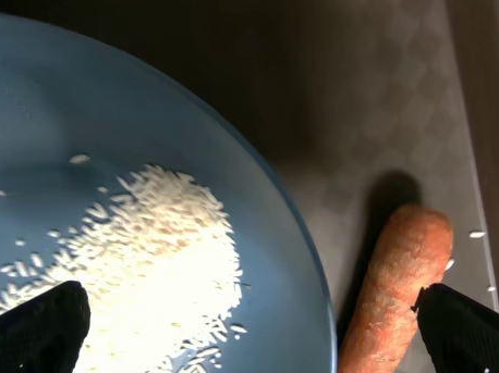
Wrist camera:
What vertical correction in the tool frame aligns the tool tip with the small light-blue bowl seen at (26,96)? Nudge it 44 mm up.
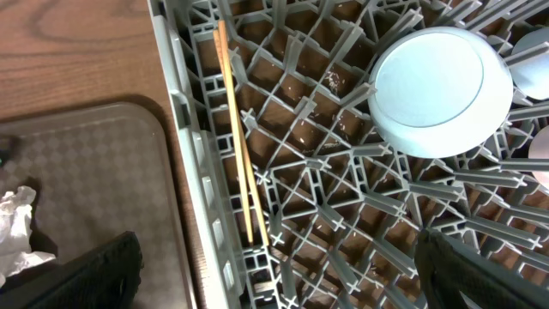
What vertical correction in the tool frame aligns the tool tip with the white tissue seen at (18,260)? Nudge it 161 mm down.
